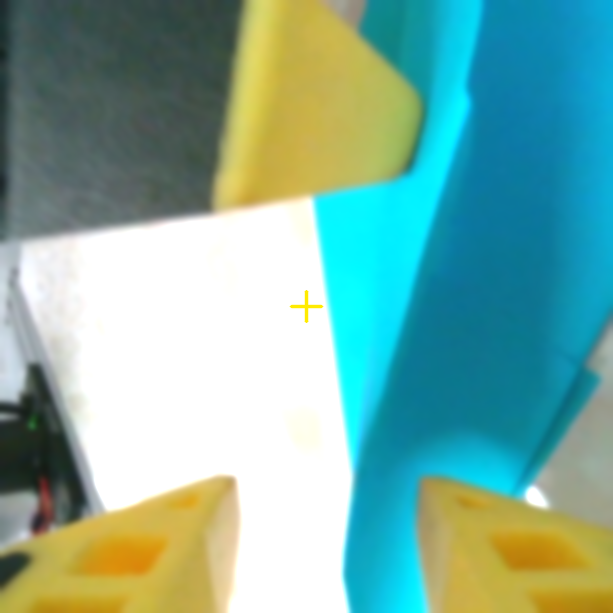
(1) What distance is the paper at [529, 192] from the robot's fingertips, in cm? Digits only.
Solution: 6.9
